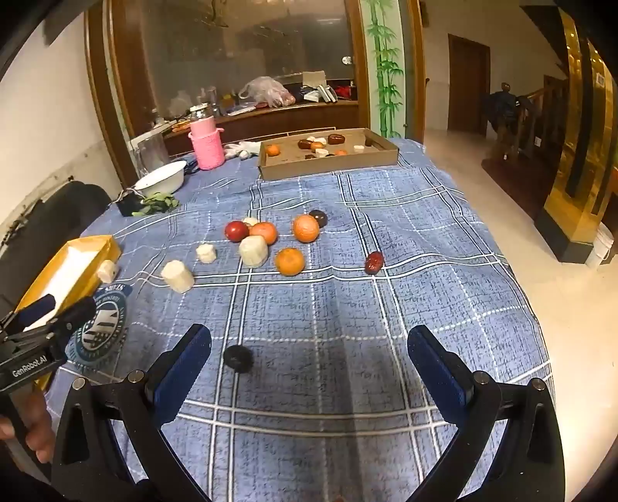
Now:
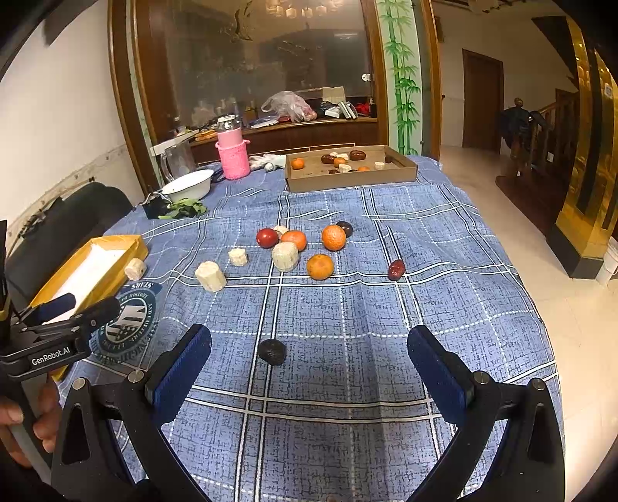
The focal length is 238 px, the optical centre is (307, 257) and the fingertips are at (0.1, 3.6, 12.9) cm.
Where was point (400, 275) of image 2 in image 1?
[378, 268]
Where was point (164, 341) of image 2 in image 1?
[132, 348]
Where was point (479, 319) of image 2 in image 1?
[466, 318]
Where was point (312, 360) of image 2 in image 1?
[280, 366]
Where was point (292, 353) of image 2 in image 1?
[259, 360]
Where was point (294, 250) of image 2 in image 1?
[262, 244]
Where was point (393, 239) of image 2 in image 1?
[371, 228]
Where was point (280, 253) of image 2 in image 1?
[246, 248]
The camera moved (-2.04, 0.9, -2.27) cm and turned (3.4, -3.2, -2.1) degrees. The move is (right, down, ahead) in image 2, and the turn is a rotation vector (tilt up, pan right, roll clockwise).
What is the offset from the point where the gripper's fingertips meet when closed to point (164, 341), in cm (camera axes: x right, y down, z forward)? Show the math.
Same point in image 1: (132, 348)
Lens distortion: too large to triangulate
Depth ≈ 22.1 cm
Right of the camera ≈ -16.1 cm
Down from the camera ≈ 9.4 cm
From the fingertips = (right, down, depth) - fingertips = (-16.1, 9.4, 22.1) - (0.1, 3.6, 12.9) = (-16.2, 5.8, 9.2) cm
If I closed now, would that point be between the fingertips? no
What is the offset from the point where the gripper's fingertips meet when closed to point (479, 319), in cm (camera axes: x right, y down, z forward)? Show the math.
Same point in image 1: (466, 318)
Lens distortion: too large to triangulate
Depth ≈ 18.8 cm
Right of the camera ≈ 17.4 cm
Down from the camera ≈ 6.2 cm
From the fingertips = (right, down, depth) - fingertips = (17.4, 6.2, 18.8) - (0.1, 3.6, 12.9) = (17.3, 2.6, 5.9) cm
If I closed now, would that point be between the fingertips? no
